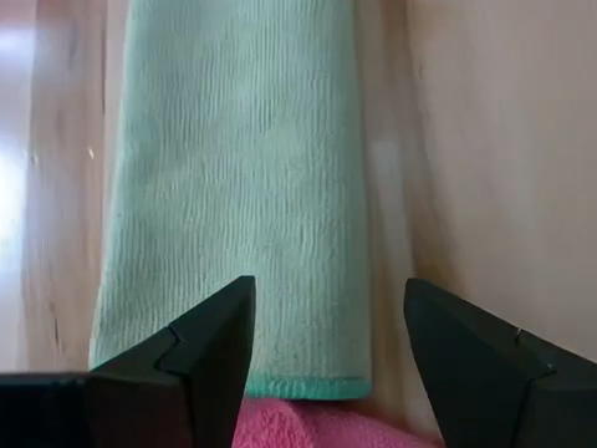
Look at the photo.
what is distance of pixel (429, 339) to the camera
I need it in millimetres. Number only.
88
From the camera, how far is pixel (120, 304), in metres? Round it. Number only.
0.16
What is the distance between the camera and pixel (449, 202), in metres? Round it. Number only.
0.15
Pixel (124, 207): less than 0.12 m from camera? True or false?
False
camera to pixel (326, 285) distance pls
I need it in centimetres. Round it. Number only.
14
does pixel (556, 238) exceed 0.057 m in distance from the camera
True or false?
True
